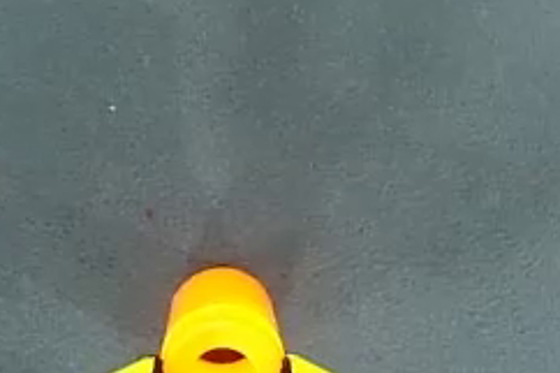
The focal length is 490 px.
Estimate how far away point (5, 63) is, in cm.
14.9
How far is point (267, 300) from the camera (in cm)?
14.2
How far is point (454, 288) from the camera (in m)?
0.153
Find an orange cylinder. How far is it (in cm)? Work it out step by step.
Pixel: (223, 304)
Opposite edges: (165, 339), (284, 358)
Size in the image = √((284 - 165)² + (358 - 339)²) = 121 px
Actual size ≈ 3.1 cm
Depth = focal length · actual size / size in the image = 490 · 3.1 / 121 = 12.6 cm
